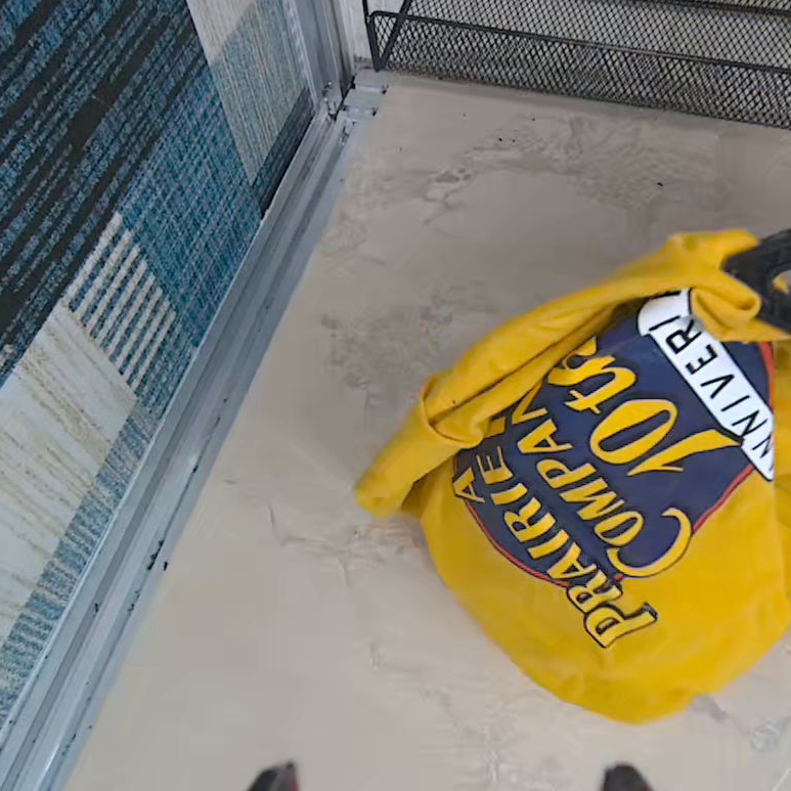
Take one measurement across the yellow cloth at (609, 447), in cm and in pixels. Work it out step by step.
Real size ≈ 18.2 cm
Endpoints: (537, 309), (730, 679)
Size in pixels = √((730 - 537)² + (679 - 309)²) = 417 px
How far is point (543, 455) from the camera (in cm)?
27.5
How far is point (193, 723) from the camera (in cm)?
38.9
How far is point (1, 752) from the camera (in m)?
0.43
